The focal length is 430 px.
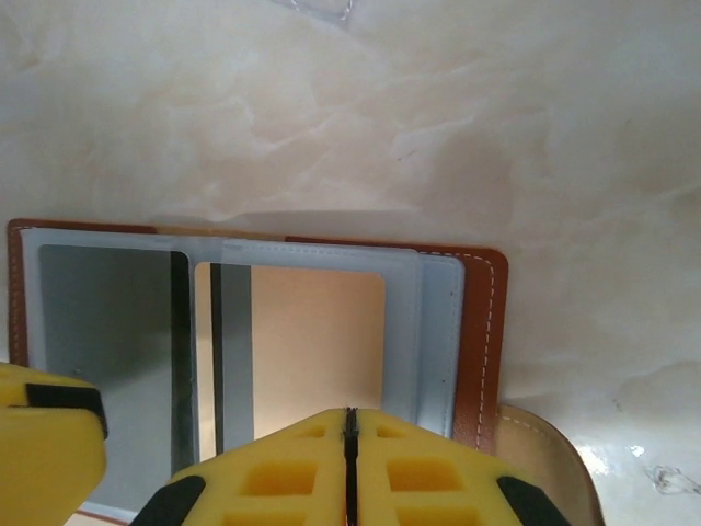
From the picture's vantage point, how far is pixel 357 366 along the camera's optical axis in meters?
0.112

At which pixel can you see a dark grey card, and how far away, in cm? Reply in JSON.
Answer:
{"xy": [104, 328], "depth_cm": 13.2}

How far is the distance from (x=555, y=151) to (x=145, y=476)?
15.1cm

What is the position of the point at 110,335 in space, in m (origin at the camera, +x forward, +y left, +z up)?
(0.132, 0.074, -0.021)

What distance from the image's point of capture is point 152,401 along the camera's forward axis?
130 mm

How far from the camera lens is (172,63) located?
0.414 feet

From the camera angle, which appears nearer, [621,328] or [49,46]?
[621,328]

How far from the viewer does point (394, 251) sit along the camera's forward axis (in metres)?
0.108

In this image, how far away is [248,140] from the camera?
123 millimetres

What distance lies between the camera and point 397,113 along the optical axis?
111 mm

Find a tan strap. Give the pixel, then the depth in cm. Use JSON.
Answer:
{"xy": [553, 466], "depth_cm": 10.6}

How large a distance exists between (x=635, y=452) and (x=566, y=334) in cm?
3.4

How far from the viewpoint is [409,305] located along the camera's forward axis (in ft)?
0.349

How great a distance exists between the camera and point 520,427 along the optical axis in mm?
107

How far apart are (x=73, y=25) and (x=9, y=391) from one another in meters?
0.110

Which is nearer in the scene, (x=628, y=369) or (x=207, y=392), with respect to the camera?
(x=628, y=369)

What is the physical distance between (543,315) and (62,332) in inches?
5.66

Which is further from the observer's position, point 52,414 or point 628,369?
point 628,369

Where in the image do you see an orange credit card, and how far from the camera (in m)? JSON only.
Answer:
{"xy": [318, 341], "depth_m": 0.114}

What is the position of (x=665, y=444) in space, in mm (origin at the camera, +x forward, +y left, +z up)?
(104, -77, -43)
